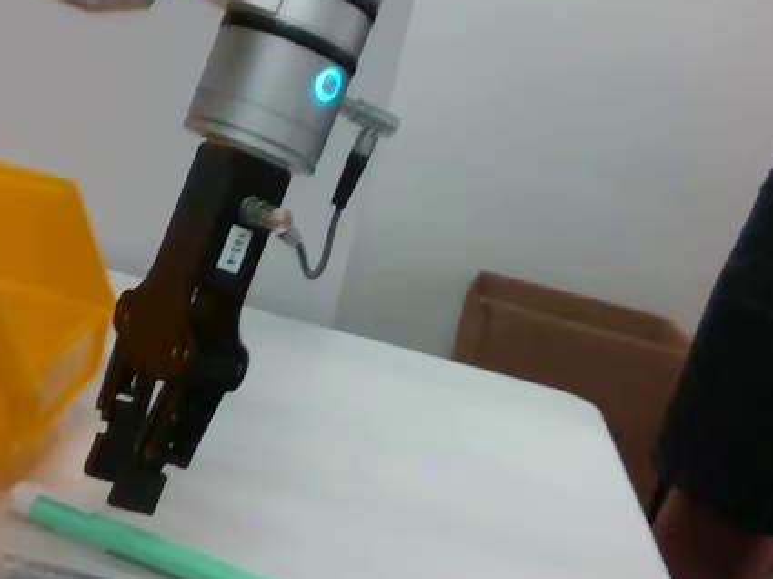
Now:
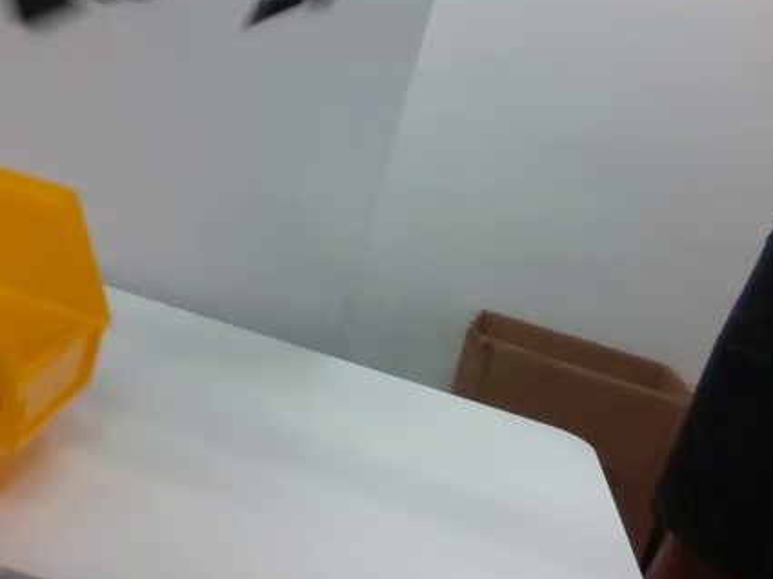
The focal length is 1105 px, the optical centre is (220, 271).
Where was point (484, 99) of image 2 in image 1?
[473, 60]
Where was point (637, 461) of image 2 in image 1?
[639, 414]
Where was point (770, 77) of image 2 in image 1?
[757, 25]
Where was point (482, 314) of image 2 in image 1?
[481, 274]
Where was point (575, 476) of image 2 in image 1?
[580, 437]
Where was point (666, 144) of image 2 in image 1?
[656, 97]
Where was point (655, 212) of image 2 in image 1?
[648, 165]
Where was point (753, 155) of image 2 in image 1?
[744, 104]
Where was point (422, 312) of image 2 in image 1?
[420, 276]
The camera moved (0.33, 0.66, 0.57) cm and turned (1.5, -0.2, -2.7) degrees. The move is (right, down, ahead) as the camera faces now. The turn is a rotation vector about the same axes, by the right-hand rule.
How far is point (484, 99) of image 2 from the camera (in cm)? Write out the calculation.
Match in image 1: (473, 60)
Lens distortion: small
Corrected for the turn = (473, 60) rotated by (-1.5, 0.2, 2.7) degrees = (485, 102)
Shift in y = 102 - 99 = 3 px, too small to triangulate
Depth by eye ≈ 270.7 cm
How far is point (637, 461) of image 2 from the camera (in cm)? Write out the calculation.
Match in image 1: (639, 414)
Lens distortion: small
Corrected for the turn = (639, 414) rotated by (-1.5, 0.2, 2.7) degrees = (637, 464)
Shift in y = 464 - 461 = 3 px, too small to triangulate
Depth by eye ≈ 247.6 cm
